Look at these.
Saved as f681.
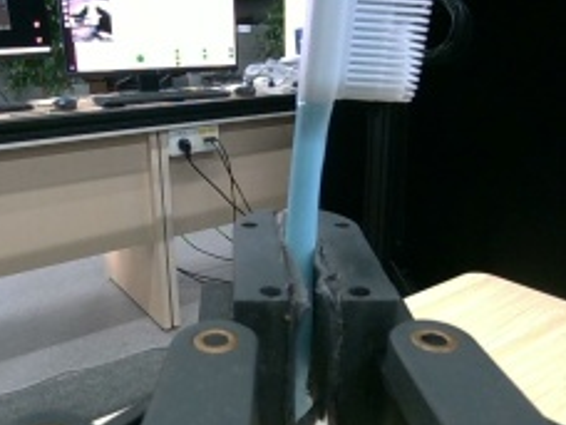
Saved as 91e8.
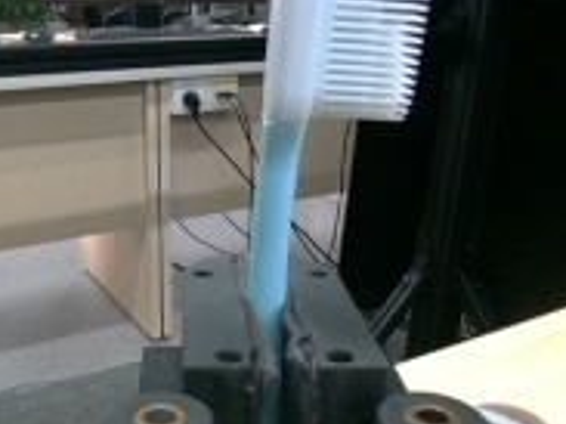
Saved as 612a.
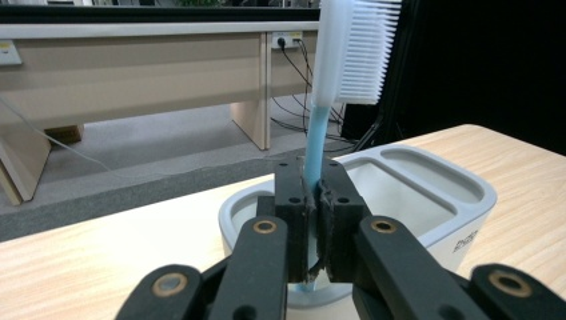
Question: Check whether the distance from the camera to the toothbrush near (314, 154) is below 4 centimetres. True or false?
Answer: false

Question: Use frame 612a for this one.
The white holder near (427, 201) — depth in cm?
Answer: 16 centimetres

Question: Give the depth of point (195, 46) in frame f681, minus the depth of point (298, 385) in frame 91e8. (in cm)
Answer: 182 centimetres

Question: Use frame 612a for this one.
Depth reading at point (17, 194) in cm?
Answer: 127 centimetres

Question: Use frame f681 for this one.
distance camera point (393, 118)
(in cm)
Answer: 141 centimetres

